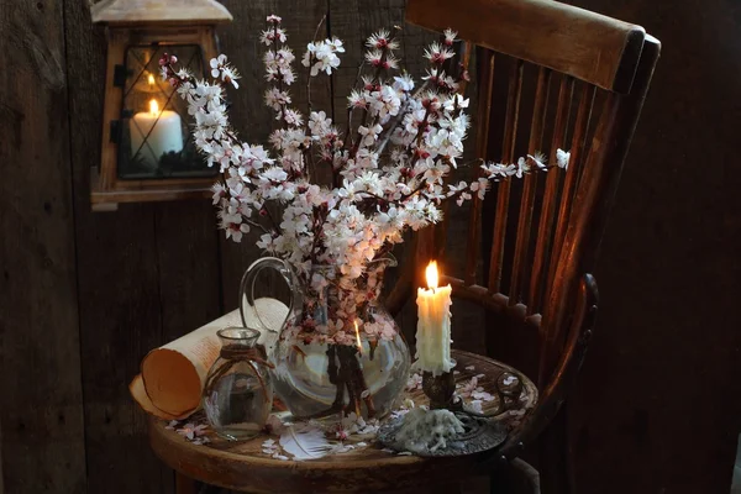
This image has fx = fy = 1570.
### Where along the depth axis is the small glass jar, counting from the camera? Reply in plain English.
Estimated at 1.48 m.

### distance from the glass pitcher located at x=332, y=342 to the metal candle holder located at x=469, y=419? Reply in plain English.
Straight line: 0.15 m.

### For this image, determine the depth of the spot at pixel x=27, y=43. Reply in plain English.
Estimated at 1.84 m.

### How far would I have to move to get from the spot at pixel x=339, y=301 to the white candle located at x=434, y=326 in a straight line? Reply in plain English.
Looks like 0.09 m.

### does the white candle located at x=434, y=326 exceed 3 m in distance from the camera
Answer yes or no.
no

